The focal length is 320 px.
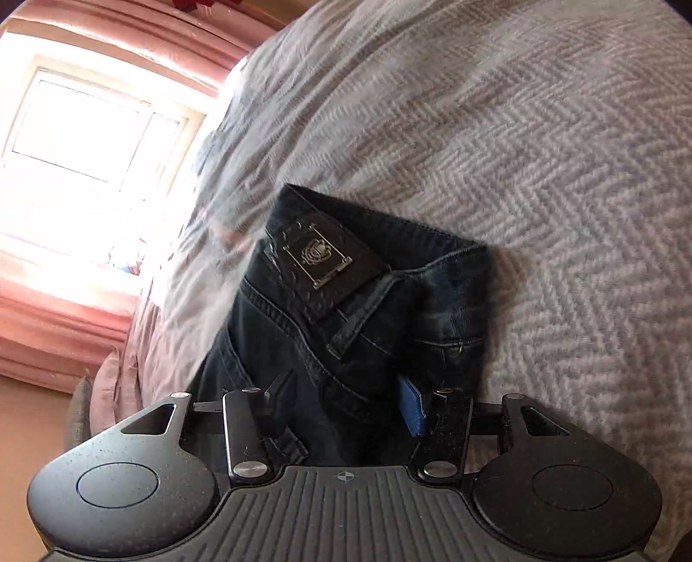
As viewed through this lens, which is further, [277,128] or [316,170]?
[277,128]

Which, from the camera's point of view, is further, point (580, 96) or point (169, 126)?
point (169, 126)

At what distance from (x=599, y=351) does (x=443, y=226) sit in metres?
0.09

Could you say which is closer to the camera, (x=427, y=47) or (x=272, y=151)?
(x=427, y=47)

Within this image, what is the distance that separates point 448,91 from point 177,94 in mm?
2077

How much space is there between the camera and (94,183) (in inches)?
71.52

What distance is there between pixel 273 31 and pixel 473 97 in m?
1.86

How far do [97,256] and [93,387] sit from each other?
1600 millimetres

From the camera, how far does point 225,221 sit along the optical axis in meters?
0.47

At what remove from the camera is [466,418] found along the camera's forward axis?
0.247 feet

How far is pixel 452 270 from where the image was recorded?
134mm

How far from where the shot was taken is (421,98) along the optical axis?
159 mm

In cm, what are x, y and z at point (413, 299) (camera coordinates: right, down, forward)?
(3.4, 0.2, 14.1)

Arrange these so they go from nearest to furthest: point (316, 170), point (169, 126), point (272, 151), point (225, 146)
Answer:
point (316, 170)
point (272, 151)
point (225, 146)
point (169, 126)

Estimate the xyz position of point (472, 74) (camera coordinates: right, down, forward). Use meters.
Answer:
(0.072, -0.119, 0.131)

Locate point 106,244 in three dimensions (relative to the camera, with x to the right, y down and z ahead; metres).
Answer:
(-1.799, -0.401, 2.001)

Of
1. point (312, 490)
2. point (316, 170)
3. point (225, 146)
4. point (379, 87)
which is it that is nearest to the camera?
point (312, 490)

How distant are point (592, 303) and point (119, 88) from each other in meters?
2.71

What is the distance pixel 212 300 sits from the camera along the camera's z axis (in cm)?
44.8

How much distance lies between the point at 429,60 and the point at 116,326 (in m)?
1.99

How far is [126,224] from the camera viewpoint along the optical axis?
2084mm

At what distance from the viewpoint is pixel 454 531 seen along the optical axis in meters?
0.04

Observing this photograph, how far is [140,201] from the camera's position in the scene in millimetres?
2110
